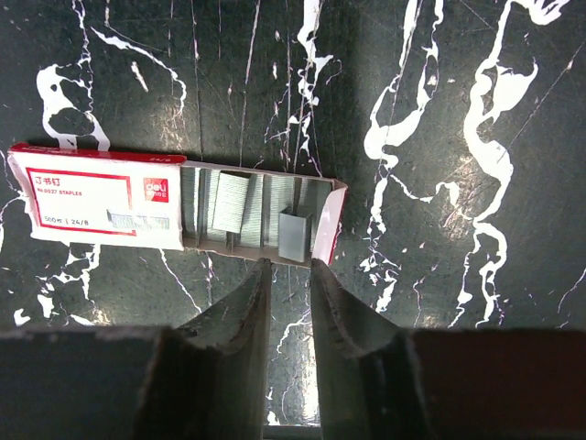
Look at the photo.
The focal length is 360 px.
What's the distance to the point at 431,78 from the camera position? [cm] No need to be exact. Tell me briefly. Approximately 14 centimetres.
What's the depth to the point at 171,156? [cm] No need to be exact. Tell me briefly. Roughly 15 centimetres.
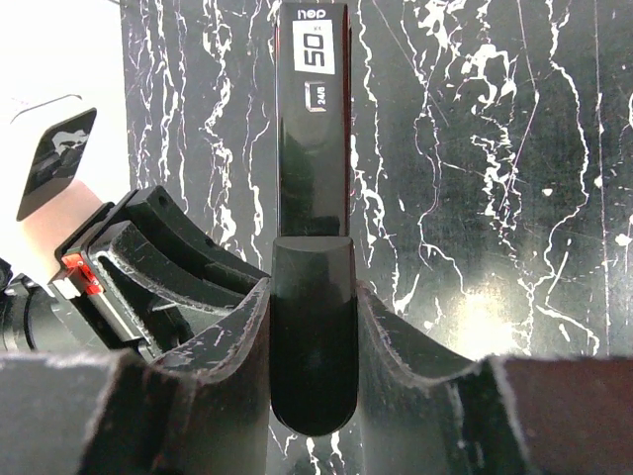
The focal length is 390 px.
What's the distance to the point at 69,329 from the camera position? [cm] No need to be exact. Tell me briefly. Approximately 16 centimetres.
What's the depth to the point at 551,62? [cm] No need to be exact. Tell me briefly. Roughly 24 centimetres.
